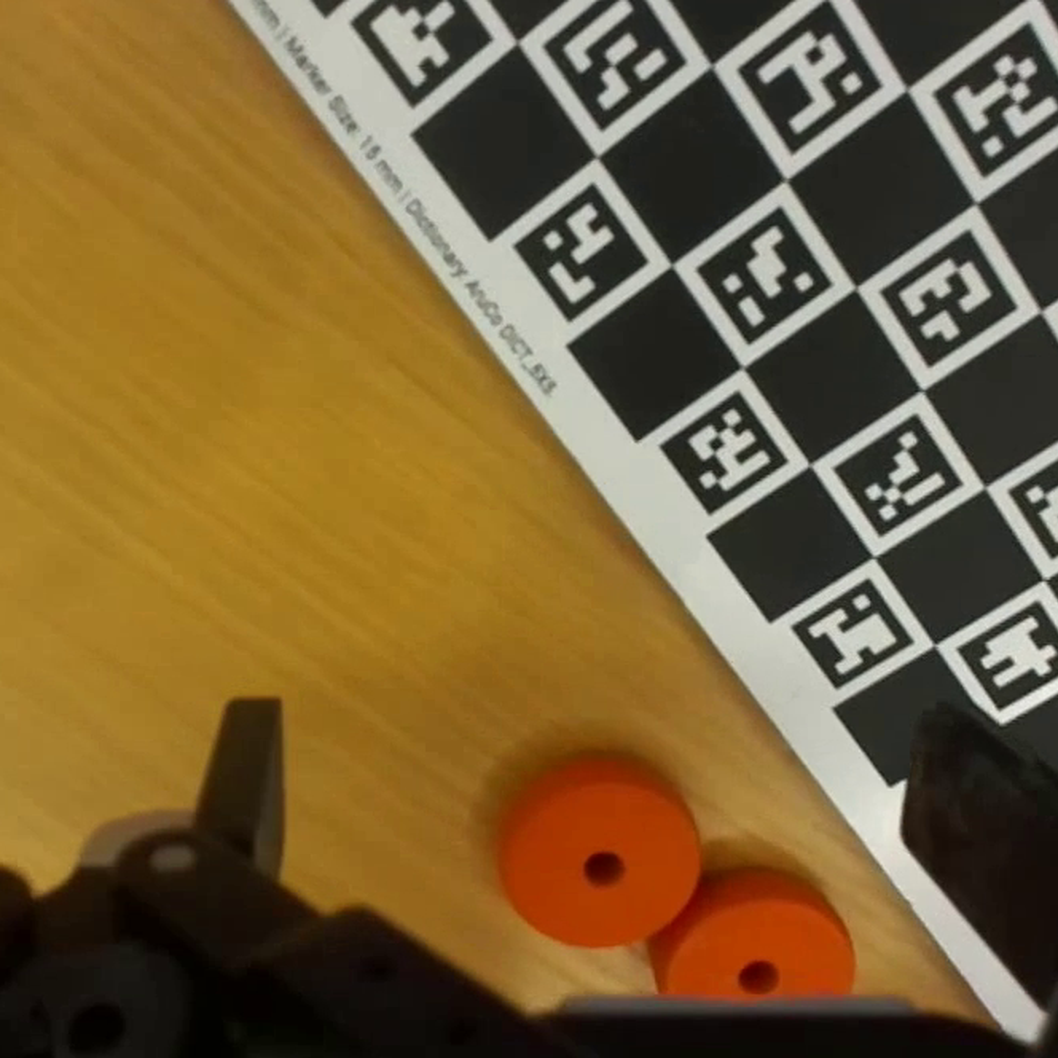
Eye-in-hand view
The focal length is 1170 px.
Say the depth of the checkered board. Report lengths in inches. Round it. Tell me briefly.
It's 7 in away.
Would the orange disc @ [598, 858] make it through a 0.58 in-wide passage?
nope
